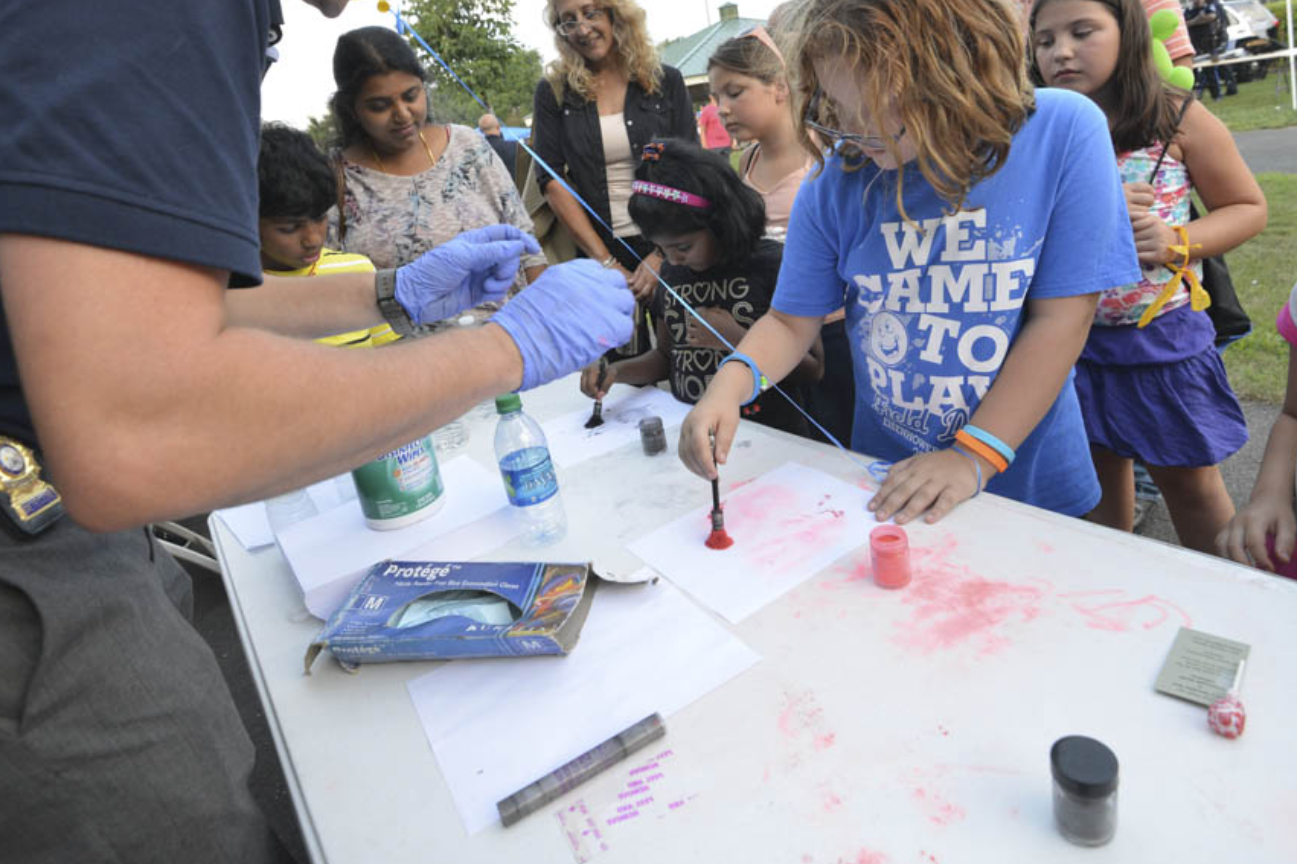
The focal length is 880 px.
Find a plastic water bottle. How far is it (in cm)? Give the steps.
Position in the image: (528, 473)
Endpoints: (505, 396), (550, 544)
Size in the image = √((550 - 505)² + (544 - 396)²) = 155 px
Real size ≈ 17.5 cm
Depth = focal length × real size / size in the image = 880 × 17.5 / 155 = 99.4 cm
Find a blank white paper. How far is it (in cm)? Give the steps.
Position in the image: (764, 538)
Endpoints: (660, 572), (871, 494)
Size in the image = √((871 - 660)² + (572 - 494)²) = 225 px
Real size ≈ 22.5 cm
Depth = focal length × real size / size in the image = 880 × 22.5 / 225 = 88.0 cm
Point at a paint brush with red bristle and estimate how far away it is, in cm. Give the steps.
Position in the image: (715, 508)
Endpoints: (712, 433), (718, 547)
Size in the image = √((718 - 712)² + (547 - 433)²) = 114 px
Real size ≈ 11.5 cm
Depth = focal length × real size / size in the image = 880 × 11.5 / 114 = 88.8 cm
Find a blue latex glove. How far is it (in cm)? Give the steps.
Position in the image: (567, 319)
Endpoints: (518, 349), (625, 284)
Size in the image = √((625 - 518)² + (349 - 284)²) = 125 px
Real size ≈ 11.4 cm
Depth = focal length × real size / size in the image = 880 × 11.4 / 125 = 80.3 cm
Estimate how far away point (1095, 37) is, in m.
1.264
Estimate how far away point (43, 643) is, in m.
0.619
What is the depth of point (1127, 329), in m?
1.259
